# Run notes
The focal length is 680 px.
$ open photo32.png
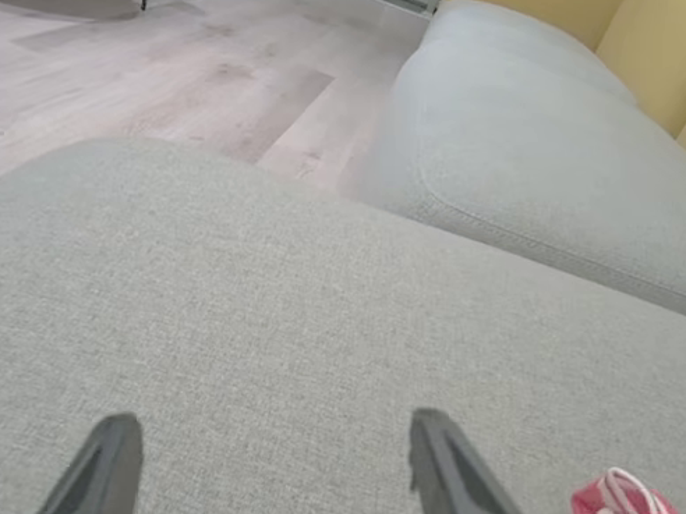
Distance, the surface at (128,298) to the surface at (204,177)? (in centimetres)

17.6

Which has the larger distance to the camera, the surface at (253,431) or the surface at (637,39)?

surface at (637,39)

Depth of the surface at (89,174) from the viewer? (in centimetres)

43.3

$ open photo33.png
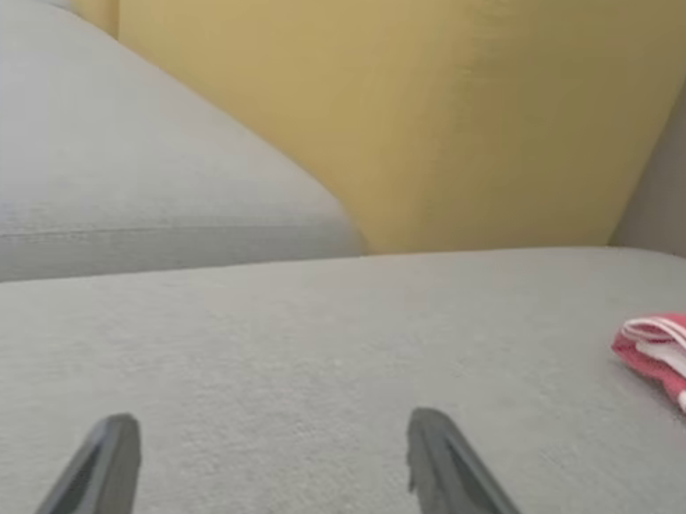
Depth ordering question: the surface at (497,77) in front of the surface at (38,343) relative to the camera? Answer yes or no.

No.

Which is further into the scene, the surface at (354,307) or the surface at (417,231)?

surface at (417,231)

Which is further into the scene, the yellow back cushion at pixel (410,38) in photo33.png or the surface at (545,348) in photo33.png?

yellow back cushion at pixel (410,38) in photo33.png

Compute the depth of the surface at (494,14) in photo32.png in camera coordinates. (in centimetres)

246.7

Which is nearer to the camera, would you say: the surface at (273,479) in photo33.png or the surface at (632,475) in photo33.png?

surface at (273,479) in photo33.png

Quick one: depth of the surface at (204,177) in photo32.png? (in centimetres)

47.1

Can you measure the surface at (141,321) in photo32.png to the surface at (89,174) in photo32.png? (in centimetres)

17.3

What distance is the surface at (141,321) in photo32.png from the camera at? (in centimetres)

29.7

